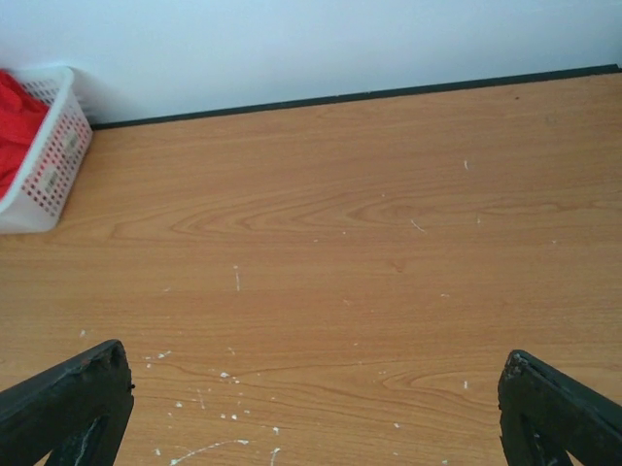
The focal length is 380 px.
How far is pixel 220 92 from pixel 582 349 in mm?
567

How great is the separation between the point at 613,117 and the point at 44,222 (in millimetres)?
752

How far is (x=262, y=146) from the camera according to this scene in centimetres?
54.5

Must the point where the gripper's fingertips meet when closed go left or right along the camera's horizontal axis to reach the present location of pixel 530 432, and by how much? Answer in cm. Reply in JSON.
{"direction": "right", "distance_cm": 4.6}

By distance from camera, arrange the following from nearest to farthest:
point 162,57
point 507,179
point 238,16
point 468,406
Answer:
point 468,406, point 507,179, point 238,16, point 162,57

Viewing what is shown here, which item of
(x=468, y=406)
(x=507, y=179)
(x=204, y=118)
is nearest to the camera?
(x=468, y=406)

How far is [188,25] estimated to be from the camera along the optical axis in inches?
19.53

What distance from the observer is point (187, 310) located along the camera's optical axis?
17.51 inches

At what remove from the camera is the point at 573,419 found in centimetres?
6.8

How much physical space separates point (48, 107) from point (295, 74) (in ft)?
1.291

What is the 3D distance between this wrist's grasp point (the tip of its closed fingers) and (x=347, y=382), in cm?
30.4

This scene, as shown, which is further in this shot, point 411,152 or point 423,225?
point 411,152

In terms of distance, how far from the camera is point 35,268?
520mm

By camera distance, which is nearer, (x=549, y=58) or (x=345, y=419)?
(x=345, y=419)

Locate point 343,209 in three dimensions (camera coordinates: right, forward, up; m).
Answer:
(0.040, 0.468, 0.027)

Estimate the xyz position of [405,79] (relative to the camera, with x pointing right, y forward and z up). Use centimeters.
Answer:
(13.9, 55.4, 22.3)

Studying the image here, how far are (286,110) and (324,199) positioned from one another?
176 millimetres

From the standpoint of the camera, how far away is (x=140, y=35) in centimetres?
51.0

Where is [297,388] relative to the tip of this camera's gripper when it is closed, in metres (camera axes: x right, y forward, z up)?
(-0.014, 0.285, -0.126)

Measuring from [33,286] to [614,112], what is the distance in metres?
0.778

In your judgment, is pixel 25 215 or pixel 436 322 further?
pixel 25 215

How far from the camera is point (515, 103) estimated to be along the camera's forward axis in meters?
0.495

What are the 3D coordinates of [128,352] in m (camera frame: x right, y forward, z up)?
(-0.209, 0.433, -0.140)

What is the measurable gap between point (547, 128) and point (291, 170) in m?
0.327

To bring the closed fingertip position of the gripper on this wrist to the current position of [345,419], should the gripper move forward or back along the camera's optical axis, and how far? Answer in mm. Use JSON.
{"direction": "forward", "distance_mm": 262}

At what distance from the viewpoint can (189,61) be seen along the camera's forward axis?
546 millimetres

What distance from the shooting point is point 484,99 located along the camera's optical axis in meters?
0.508
